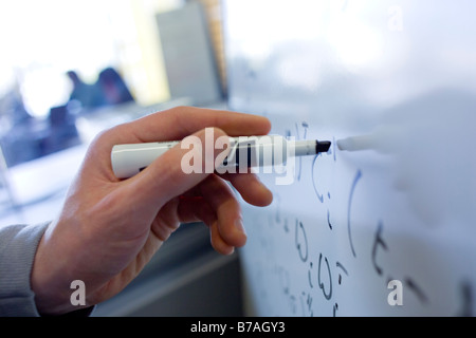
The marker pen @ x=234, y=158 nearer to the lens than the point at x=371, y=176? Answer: no
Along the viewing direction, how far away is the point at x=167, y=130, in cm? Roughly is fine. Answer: 27 centimeters
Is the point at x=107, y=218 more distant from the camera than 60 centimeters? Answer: no
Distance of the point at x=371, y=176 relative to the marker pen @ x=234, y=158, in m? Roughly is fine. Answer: 0.07 meters
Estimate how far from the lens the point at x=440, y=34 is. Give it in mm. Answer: 172 millimeters
